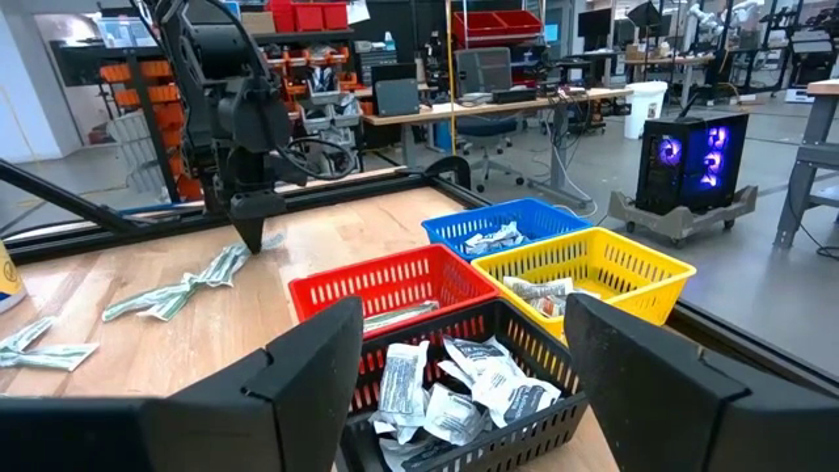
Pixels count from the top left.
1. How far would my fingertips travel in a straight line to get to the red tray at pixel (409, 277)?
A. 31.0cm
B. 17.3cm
A
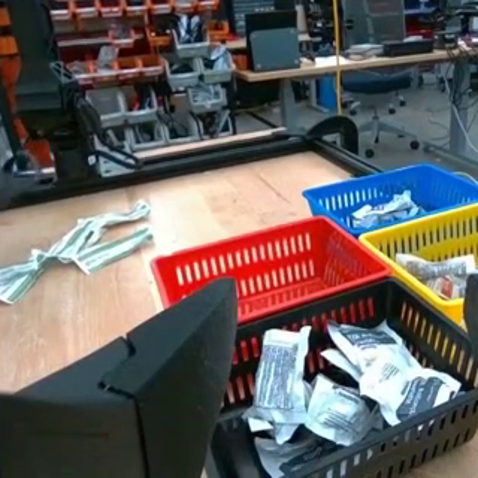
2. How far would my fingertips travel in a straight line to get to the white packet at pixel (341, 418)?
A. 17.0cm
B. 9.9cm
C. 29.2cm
A
